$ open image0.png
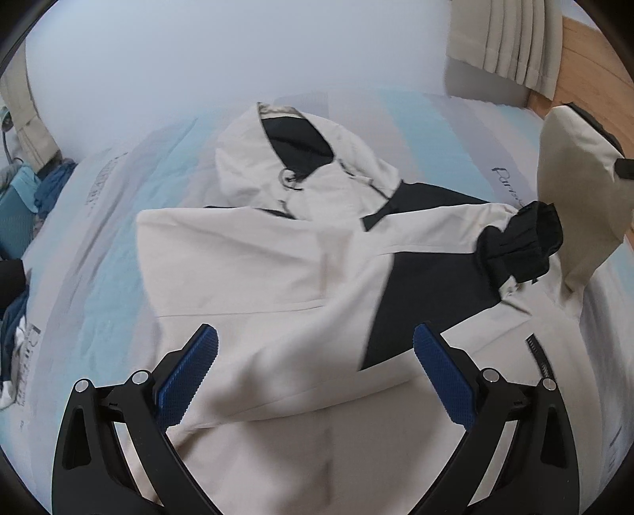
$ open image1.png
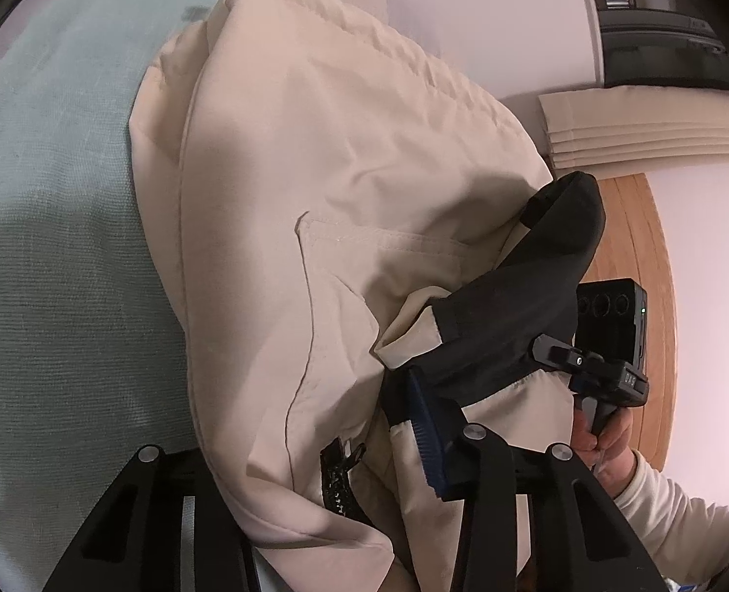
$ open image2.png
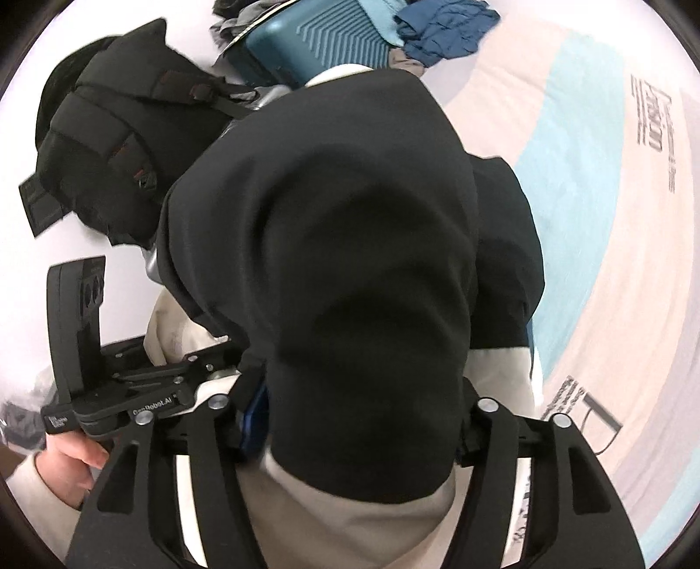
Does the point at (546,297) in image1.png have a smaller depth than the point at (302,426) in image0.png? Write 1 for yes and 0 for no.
1
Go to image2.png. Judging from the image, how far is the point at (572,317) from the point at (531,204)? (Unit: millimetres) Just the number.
133
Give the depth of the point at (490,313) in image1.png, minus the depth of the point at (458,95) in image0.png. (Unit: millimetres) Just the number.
-444
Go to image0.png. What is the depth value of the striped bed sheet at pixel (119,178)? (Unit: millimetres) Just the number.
458
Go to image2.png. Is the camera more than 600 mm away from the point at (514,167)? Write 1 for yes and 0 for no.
0
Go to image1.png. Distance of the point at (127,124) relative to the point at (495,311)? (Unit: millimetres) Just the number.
164
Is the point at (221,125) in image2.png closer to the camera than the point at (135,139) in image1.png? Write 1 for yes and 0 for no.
0
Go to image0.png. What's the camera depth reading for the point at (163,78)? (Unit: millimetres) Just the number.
482
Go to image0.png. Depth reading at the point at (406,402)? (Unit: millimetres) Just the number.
155
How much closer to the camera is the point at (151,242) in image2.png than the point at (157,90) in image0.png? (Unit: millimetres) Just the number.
147
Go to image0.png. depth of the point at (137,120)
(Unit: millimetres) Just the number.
565
